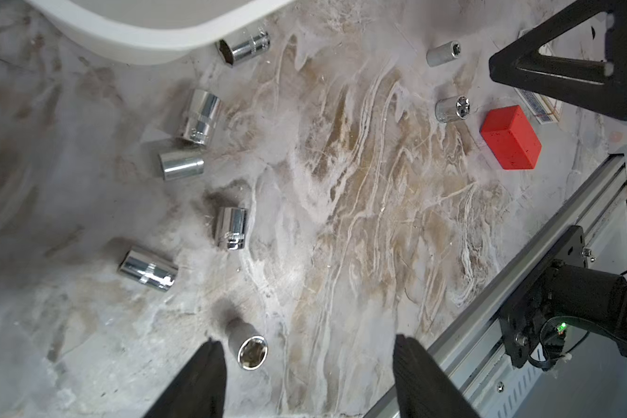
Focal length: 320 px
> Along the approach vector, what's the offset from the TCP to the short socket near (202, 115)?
about 3.6 inches
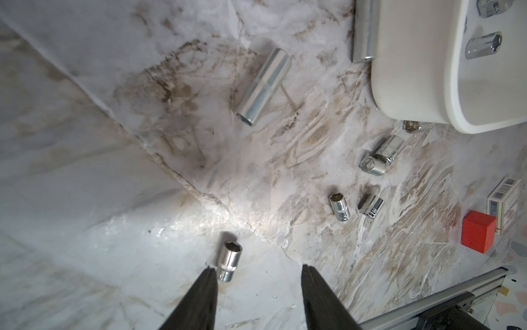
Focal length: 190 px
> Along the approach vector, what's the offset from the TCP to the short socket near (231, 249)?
about 1.5 inches
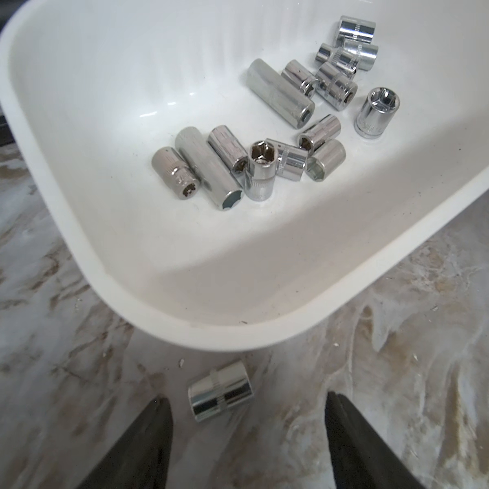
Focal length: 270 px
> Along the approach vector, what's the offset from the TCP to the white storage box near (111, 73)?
about 4.2 inches
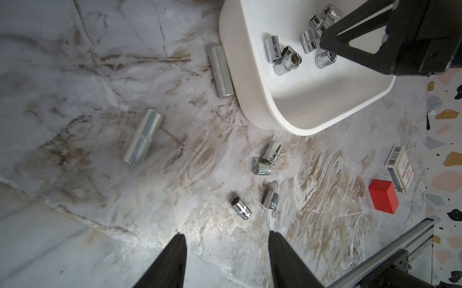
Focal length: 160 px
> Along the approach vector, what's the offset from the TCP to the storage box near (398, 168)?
about 8.9 inches
